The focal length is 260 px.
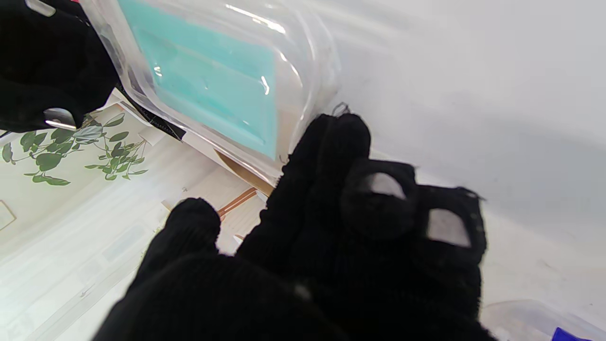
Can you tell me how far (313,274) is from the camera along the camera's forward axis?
8.7cm

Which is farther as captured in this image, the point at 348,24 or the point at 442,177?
the point at 442,177

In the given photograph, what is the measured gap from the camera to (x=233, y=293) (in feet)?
0.216

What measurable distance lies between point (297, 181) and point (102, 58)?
0.518 feet

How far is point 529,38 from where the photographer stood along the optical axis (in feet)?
0.346

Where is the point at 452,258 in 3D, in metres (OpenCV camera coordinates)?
(0.043, 0.026, 0.075)

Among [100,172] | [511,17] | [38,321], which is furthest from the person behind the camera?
[100,172]

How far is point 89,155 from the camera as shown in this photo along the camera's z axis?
2.609 feet

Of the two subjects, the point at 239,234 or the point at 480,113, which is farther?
the point at 239,234

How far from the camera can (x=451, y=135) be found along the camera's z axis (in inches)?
6.44

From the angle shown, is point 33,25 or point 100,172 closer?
point 33,25

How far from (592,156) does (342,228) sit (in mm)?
134

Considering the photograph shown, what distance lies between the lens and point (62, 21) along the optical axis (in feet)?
0.492

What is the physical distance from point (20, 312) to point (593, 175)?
0.913m

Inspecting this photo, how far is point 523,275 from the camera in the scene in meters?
0.224

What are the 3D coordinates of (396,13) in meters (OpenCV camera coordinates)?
(0.047, -0.078, 0.130)

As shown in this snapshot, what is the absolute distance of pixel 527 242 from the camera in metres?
0.192

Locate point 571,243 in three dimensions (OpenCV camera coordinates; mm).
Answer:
(178, 50, 169)

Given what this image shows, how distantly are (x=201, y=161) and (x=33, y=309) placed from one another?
485 mm

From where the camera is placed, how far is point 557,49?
4.05 inches

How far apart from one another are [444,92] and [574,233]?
12.8 centimetres

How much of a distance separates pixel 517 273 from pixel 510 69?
202 mm

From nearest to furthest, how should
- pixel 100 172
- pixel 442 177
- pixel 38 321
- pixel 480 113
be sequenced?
pixel 480 113
pixel 442 177
pixel 38 321
pixel 100 172
